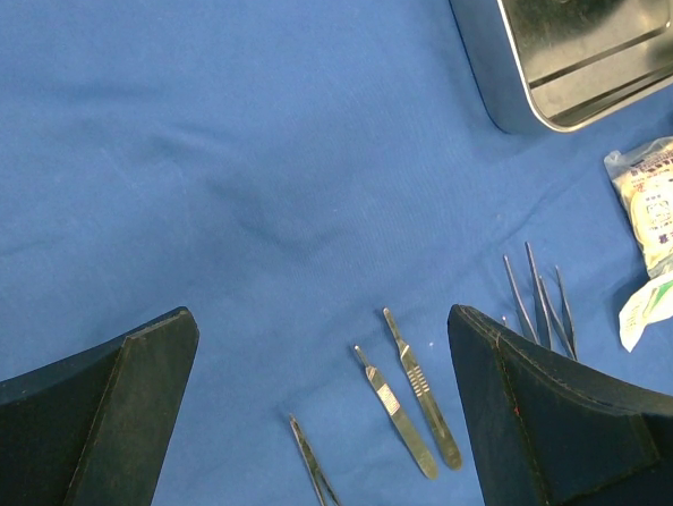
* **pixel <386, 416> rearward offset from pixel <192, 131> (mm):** 43
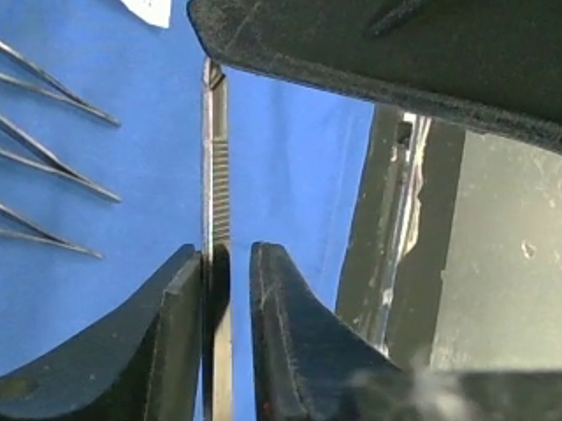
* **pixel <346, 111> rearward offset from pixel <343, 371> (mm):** 322
